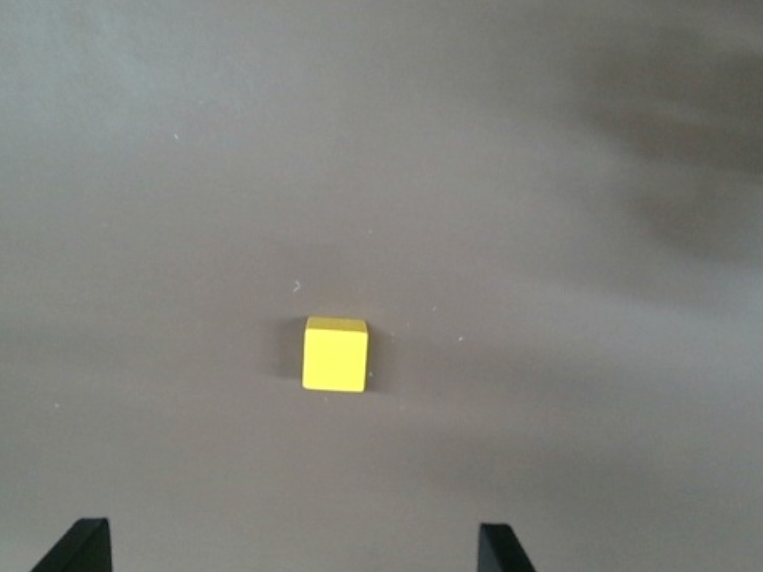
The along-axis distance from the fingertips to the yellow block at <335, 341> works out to 0.33 meters.
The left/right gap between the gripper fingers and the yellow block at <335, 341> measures 0.01 meters to the right.
